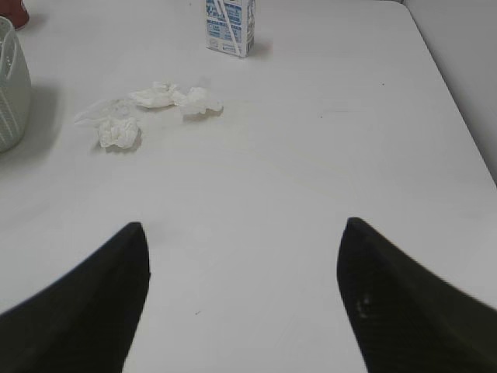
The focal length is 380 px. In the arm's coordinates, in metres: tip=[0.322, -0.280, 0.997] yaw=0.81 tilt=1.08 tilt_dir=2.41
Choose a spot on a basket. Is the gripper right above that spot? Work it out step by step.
Basket: pixel (14, 74)
Going straight down, the gripper lands: below the picture
Gap right in the picture ~ -0.245 m
Gap up in the picture ~ 0.278 m
Picture right, in the arm's axes = (cos(yaw), sin(yaw)) = (cos(0.81), sin(0.81)) = (0.689, 0.724)
Picture up, in the arm's axes = (-sin(yaw), cos(yaw)) = (-0.724, 0.689)
Move = gap right * picture right + gap up * picture up = -0.245 * (0.689, 0.724) + 0.278 * (-0.724, 0.689) = (-0.370, 0.014) m
Goal = tip + move = (0.322, -0.280) + (-0.370, 0.014) = (-0.048, -0.266) m
Distance to move = sqrt((-0.370)**2 + 0.014**2) = 0.370 m
Lined up (within 0.02 m)? 0.370 >= 0.02, so no
